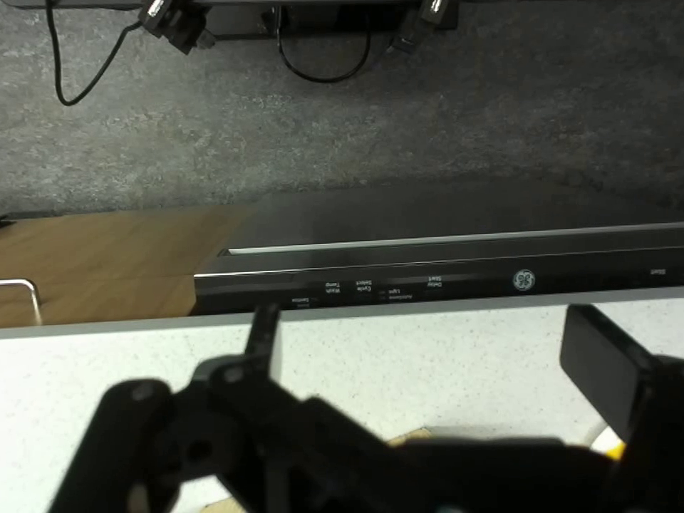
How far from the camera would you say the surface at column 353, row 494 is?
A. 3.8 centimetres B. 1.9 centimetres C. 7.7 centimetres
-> C
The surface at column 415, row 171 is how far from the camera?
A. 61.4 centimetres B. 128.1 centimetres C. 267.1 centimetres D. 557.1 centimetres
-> B
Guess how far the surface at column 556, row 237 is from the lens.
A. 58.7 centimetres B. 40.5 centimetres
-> A
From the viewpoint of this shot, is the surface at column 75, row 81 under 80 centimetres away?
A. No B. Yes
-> A
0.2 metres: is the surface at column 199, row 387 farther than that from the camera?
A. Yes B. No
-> B
